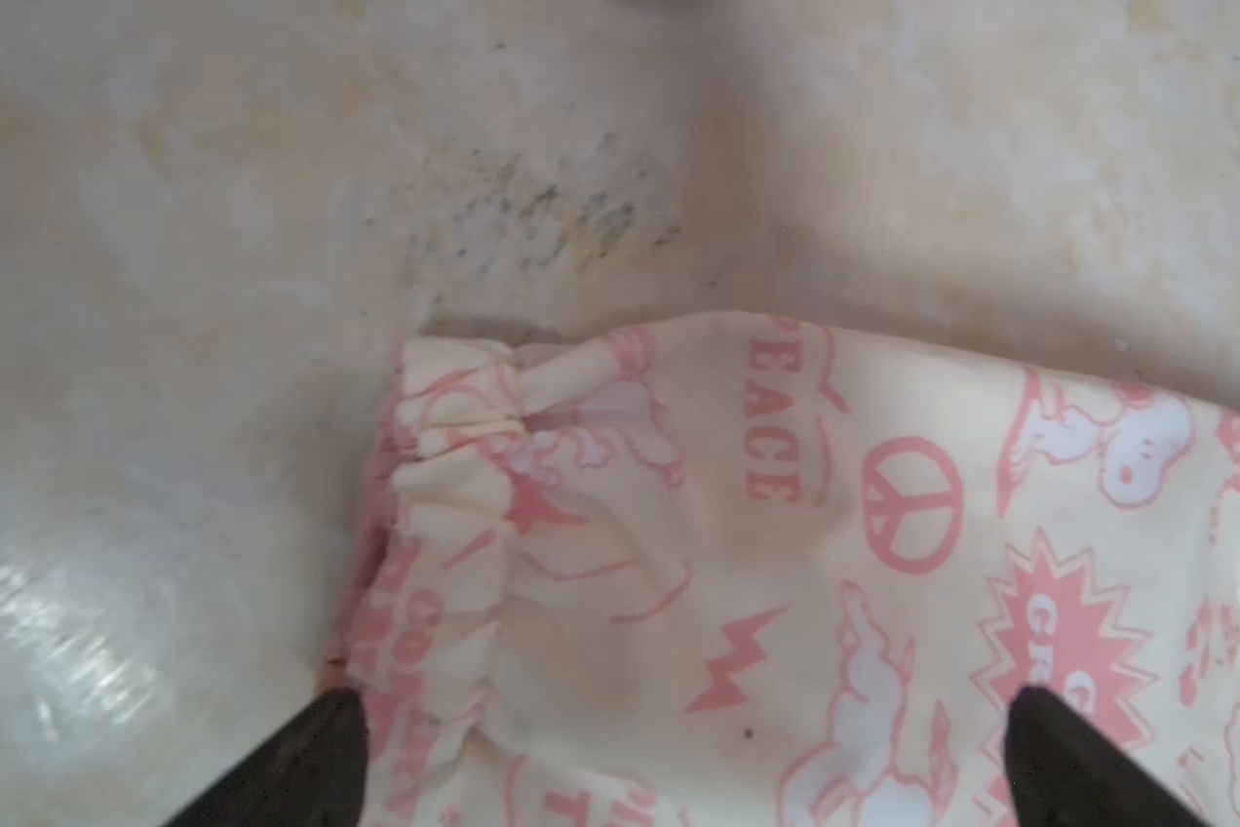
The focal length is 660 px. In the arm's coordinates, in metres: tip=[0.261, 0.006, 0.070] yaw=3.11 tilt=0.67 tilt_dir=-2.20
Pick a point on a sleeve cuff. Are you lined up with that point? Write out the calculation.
Sleeve cuff: at (445, 473)
Spot straight below the gripper: (620, 658)
Error right in the picture: about -0.030 m
Error up in the picture: about 0.032 m
Picture right, in the arm's axes = (cos(yaw), sin(yaw)) = (cos(3.11), sin(3.11)) = (-1.000, 0.032)
Picture up, in the arm's axes = (-sin(yaw), cos(yaw)) = (-0.032, -1.000)
Move = error right * picture right + error up * picture up = -0.030 * (-1.000, 0.032) + 0.032 * (-0.032, -1.000) = (0.029, -0.033) m
Target = tip + move = (0.261, 0.006) + (0.029, -0.033) = (0.290, -0.027) m
Length of the move = sqrt(0.029^2 + (-0.033)^2) = 0.044 m
Lined up (within 0.02 m)? 0.044 >= 0.02, so no
